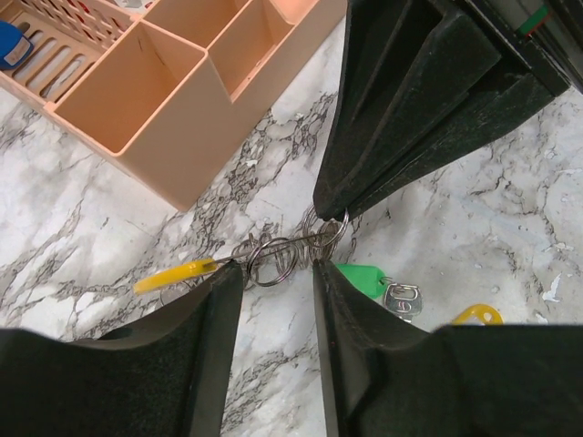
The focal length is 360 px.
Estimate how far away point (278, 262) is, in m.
0.253
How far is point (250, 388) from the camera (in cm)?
22.8
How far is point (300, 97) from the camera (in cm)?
29.7
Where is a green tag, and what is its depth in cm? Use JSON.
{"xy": [365, 278], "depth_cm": 23.6}
